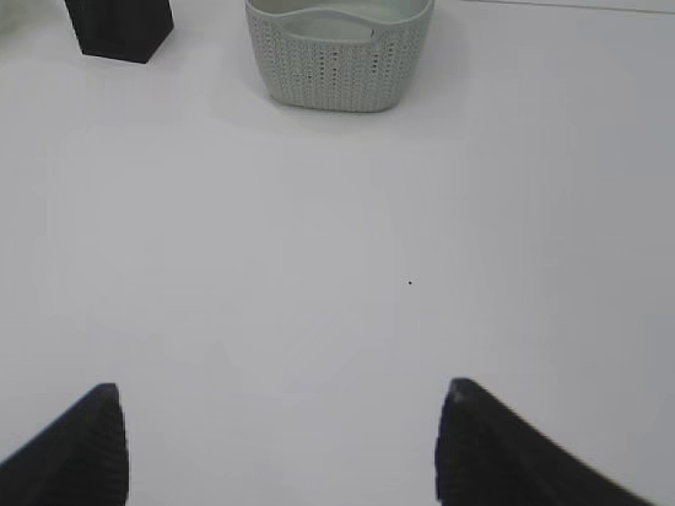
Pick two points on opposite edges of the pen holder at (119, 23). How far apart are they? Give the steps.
Real size ≈ 8.9 cm
Edges: (75, 31), (169, 31)
Size in the image = 169 - 75 = 94 px
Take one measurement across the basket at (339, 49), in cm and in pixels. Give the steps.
Real size ≈ 13.3 cm
Edges: (255, 56), (419, 56)
Size in the image = 419 - 255 = 164 px
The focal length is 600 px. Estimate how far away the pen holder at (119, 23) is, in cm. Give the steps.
Depth = focal length * real size / size in the image = 600 * 8.9 / 94 = 56.8 cm
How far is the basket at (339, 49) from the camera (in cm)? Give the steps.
Depth = focal length * real size / size in the image = 600 * 13.3 / 164 = 48.7 cm
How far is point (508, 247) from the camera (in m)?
0.42
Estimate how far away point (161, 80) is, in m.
0.56
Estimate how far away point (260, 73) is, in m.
0.52
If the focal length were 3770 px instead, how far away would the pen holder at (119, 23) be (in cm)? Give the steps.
Depth = focal length * real size / size in the image = 3770 * 8.9 / 94 = 356.9 cm
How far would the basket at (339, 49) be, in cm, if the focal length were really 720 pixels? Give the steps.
Depth = focal length * real size / size in the image = 720 * 13.3 / 164 = 58.4 cm
